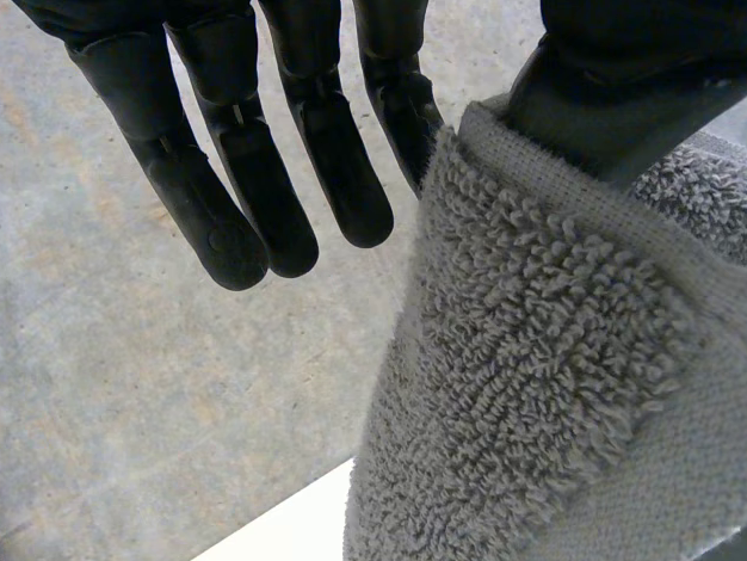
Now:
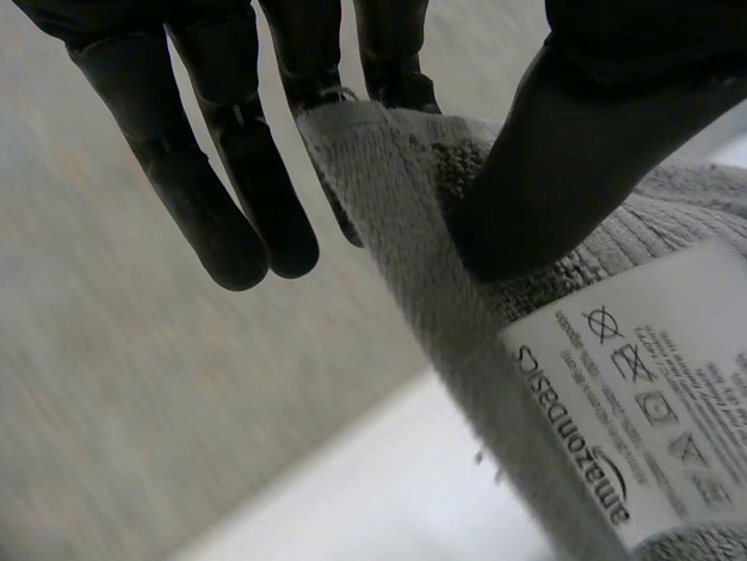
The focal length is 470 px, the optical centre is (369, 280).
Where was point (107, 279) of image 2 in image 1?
[125, 312]
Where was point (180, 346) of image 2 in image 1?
[183, 376]
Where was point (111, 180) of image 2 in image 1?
[138, 225]
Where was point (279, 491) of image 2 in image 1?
[261, 519]
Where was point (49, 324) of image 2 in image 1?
[71, 347]
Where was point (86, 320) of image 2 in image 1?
[103, 346]
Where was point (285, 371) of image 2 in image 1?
[276, 406]
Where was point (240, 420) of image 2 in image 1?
[231, 449]
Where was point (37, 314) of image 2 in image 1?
[62, 338]
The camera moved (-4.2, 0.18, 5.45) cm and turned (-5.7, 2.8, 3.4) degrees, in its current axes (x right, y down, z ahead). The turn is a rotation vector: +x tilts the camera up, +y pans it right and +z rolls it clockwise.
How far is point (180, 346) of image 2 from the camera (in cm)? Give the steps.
Match in image 1: (183, 376)
Lens distortion: small
Corrected for the turn = (183, 376) rotated by (5.7, -2.8, -3.4) degrees = (164, 341)
Shift in x = 164 - 180 = -16 px
Pixels from centre = 164 - 369 = -205 px
Depth = (focal length · move right - pixels from centre · move ahead) / shift = (470 · (-4.2) - (-205) · 5.45) / (-16) = (-1974 - (-1117.25)) / (-16) = -856.75 / (-16) = 53.5 cm
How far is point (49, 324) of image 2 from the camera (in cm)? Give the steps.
Match in image 1: (71, 347)
Lens distortion: small
Corrected for the turn = (71, 347) rotated by (5.7, -2.8, -3.4) degrees = (45, 320)
Shift in x = 45 - 49 = -4 px, too small to triangulate
Depth ≈ 49.4 cm
